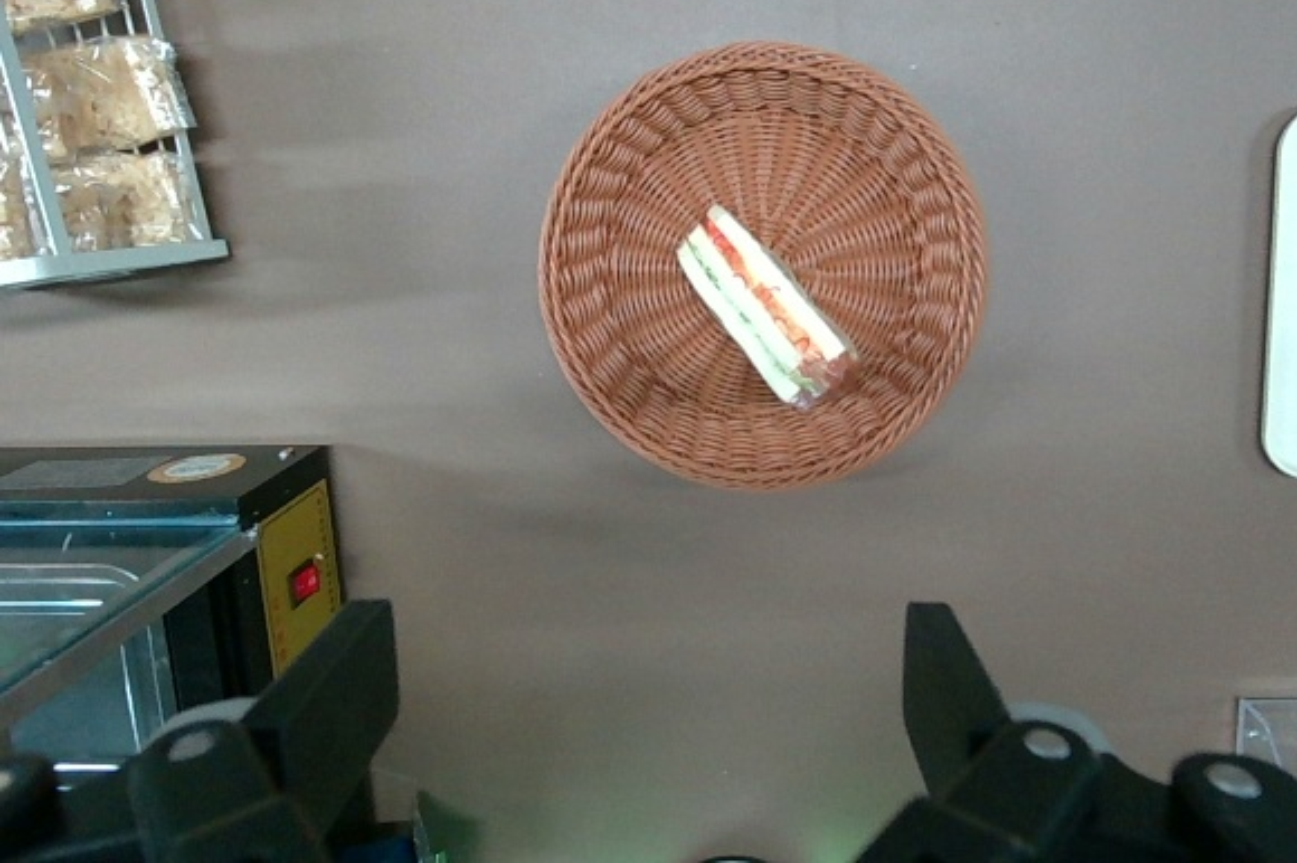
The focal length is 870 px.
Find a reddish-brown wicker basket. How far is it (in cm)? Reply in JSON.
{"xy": [862, 204], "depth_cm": 59.6}
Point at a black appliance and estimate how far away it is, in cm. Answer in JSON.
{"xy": [157, 562], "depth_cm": 51.6}
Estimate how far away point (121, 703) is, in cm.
56.4
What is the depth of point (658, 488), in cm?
65.6
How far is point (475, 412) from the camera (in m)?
0.653
